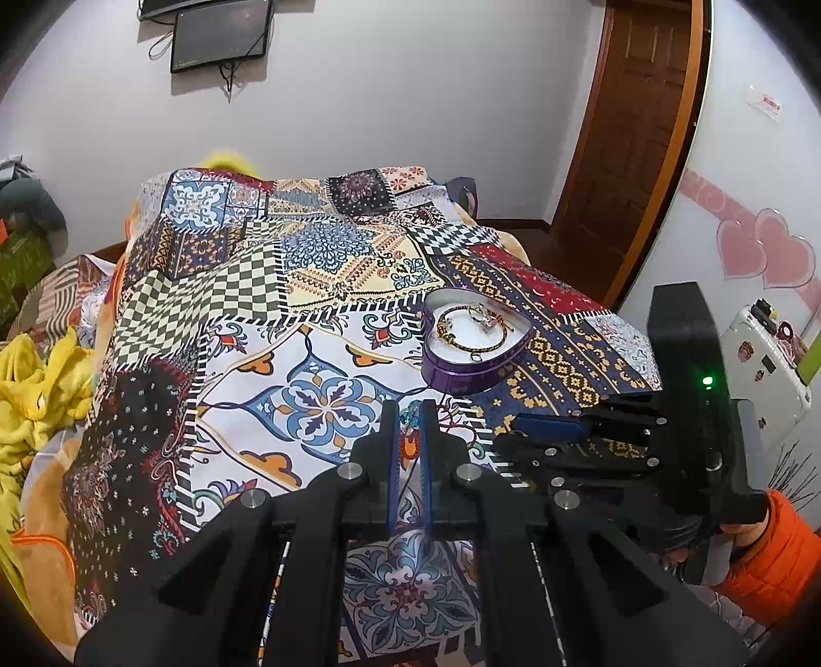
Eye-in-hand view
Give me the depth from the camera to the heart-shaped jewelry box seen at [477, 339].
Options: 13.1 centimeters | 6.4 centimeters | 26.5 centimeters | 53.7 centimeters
26.5 centimeters
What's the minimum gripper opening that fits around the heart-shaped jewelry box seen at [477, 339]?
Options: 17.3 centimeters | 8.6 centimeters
8.6 centimeters
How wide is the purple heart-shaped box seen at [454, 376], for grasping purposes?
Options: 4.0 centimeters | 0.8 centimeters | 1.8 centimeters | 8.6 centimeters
8.6 centimeters
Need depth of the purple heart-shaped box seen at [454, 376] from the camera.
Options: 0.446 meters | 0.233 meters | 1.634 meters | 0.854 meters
0.233 meters
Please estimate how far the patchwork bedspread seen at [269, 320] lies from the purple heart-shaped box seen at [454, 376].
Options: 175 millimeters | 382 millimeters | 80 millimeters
175 millimeters
